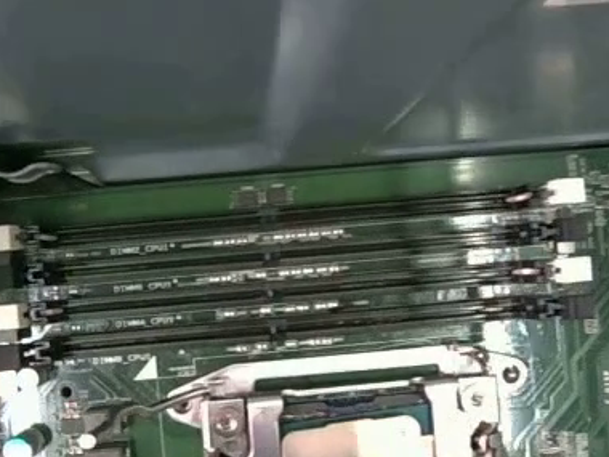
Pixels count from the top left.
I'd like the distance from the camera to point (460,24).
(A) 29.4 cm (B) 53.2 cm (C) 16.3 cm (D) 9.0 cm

D

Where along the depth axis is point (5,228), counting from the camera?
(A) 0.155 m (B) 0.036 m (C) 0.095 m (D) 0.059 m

A

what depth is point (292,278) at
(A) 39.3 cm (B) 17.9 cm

B

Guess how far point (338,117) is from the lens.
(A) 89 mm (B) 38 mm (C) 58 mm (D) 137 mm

D

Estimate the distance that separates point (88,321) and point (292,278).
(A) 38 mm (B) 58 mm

B

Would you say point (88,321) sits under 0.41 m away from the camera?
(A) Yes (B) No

A

